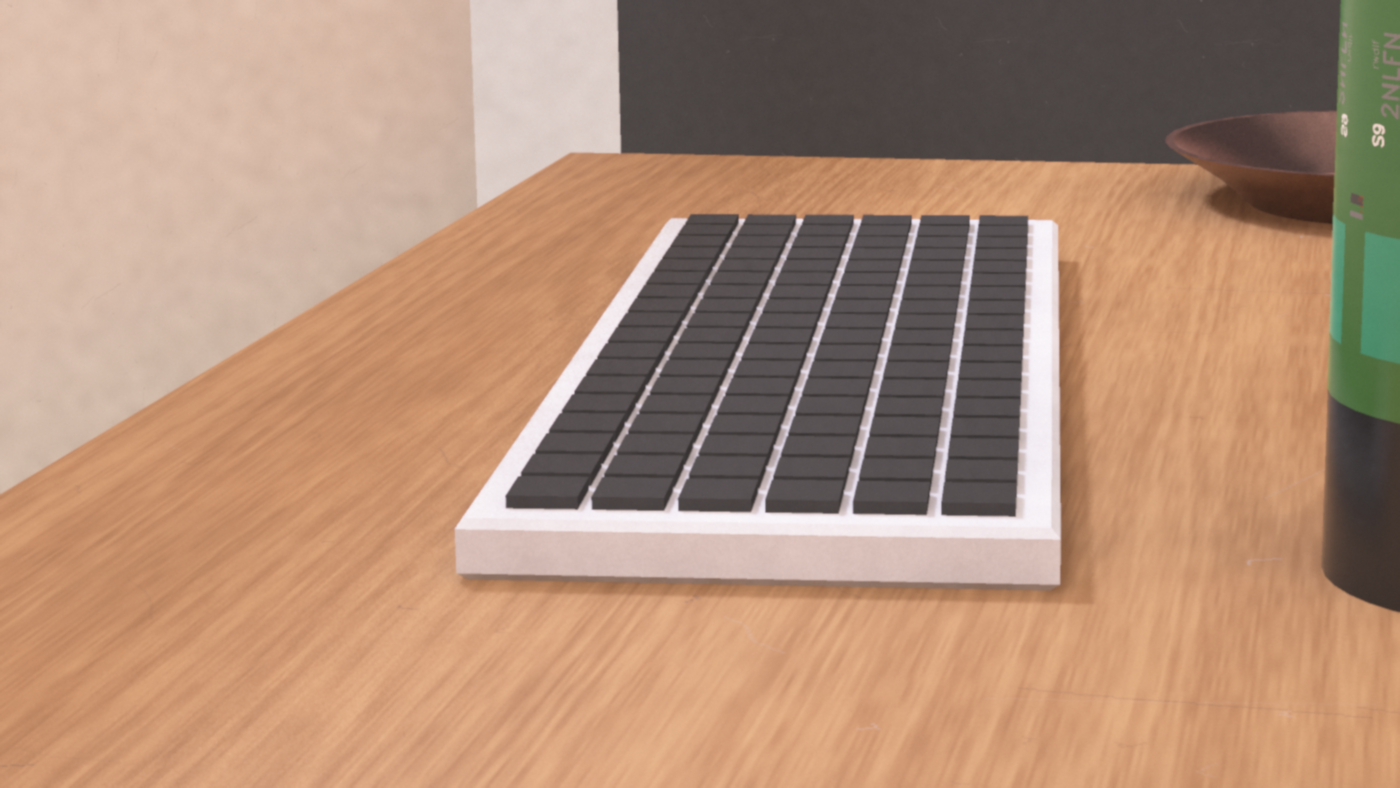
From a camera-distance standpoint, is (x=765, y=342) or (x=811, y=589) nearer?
(x=811, y=589)

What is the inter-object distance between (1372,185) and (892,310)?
25.2cm

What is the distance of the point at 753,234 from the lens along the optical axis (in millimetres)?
928

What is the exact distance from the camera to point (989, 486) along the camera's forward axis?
0.638 meters

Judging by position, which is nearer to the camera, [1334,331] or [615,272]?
[1334,331]

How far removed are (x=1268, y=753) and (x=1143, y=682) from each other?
42 mm

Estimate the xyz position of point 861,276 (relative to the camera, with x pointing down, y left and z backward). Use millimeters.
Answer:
(-35, -48, -861)

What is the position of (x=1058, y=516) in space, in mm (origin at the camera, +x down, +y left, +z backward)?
(26, -77, -631)

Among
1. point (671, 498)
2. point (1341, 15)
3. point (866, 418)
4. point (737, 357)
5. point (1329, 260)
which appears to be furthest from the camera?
point (1329, 260)

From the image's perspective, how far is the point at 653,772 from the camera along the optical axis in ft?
1.713

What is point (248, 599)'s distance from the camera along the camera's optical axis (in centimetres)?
62.4

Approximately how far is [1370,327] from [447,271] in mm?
429

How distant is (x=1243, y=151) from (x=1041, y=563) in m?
0.509

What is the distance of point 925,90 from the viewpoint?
1289 millimetres

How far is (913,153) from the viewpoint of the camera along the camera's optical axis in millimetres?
1297

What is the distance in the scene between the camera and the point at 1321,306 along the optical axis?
0.889 meters

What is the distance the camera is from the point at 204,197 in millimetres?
940
